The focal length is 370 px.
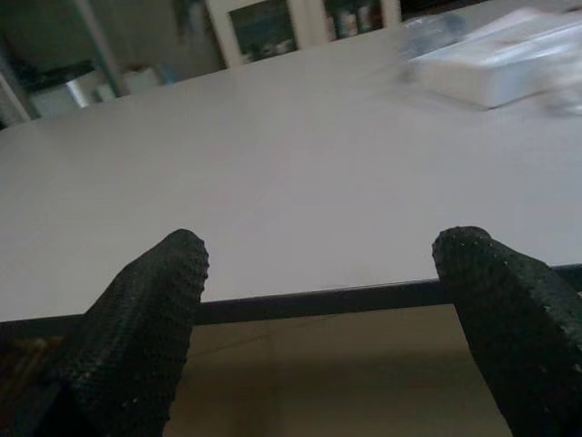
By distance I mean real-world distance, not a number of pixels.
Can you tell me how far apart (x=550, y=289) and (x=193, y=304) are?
76mm

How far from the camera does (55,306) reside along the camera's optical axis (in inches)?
8.72

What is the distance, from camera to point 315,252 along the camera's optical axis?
204 mm

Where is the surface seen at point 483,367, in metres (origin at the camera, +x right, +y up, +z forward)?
(0.041, -0.032, 0.080)

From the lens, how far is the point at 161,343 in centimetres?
7.0

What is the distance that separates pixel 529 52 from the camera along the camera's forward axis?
0.970 ft

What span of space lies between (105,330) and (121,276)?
16mm

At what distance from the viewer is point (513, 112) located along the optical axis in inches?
10.90

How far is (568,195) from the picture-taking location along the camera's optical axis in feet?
0.63

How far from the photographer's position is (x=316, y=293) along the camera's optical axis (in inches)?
7.05

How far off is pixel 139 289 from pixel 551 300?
0.07m

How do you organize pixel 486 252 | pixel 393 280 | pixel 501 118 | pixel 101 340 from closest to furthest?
pixel 101 340 → pixel 486 252 → pixel 393 280 → pixel 501 118

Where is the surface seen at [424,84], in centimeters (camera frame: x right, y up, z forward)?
(12.6, 13.1, 35.4)

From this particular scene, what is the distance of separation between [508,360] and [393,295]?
0.10m

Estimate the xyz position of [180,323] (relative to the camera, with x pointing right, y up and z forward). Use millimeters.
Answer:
(-25, -23, 81)

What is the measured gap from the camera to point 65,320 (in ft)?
0.69

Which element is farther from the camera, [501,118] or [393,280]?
[501,118]

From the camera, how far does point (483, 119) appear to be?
281 millimetres

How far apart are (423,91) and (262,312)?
283mm

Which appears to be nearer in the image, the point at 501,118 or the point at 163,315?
the point at 163,315

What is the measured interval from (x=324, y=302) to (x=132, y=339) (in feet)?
0.42

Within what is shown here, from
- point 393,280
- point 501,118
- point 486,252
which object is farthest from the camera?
point 501,118
